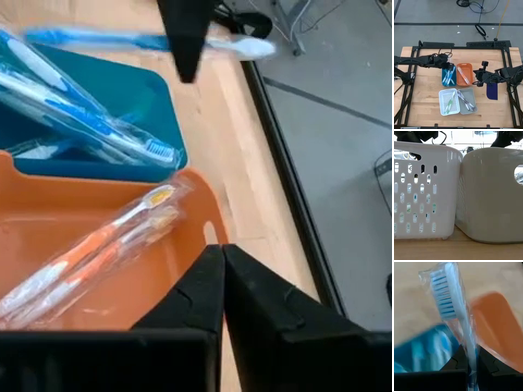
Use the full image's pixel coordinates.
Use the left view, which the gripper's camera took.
What's the straight distance from pixel 182,115 over to pixel 377,328?
(A) 178.0 cm (B) 86.3 cm
(A)

What's the straight distance from pixel 92,121 over to the orange toothbrush seen at 92,261?
(A) 6.9 cm (B) 12.5 cm
(B)

What's the straight distance from pixel 370,294 over to pixel 131,286?
(A) 190.7 cm (B) 284.3 cm
(A)

What's the straight distance from pixel 304,102 over to pixel 40,181?
(A) 749.7 cm (B) 254.6 cm (C) 436.9 cm
(B)

So how far away from us is the orange toothbrush seen at 92,261 in this picture?
(A) 97.8 cm (B) 180.0 cm (C) 53.2 cm (D) 28.9 cm
(D)

I need to know: is pixel 40,181 nearer the camera than pixel 182,115 is?
(A) Yes (B) No
(A)

Let me know the depth of pixel 304,102.
(A) 256.5 cm (B) 122.7 cm
(A)

